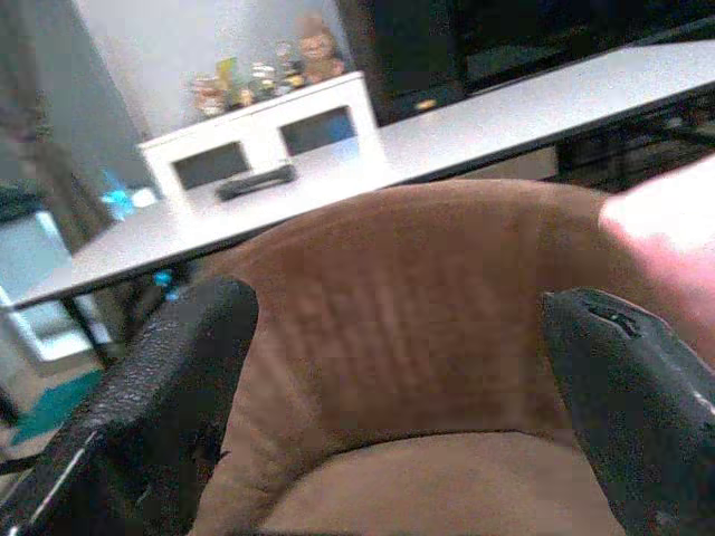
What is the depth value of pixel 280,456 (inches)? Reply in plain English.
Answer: Estimated at 27.2 inches.
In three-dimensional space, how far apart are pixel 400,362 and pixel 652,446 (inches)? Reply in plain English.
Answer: Best guess: 24.8 inches.
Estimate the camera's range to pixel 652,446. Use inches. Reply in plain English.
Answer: Around 2.5 inches.
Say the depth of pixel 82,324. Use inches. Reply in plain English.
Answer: That's 36.1 inches.
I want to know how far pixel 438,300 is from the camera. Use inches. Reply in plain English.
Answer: Around 26.0 inches.
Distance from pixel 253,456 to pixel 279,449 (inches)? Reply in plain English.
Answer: Roughly 1.7 inches.
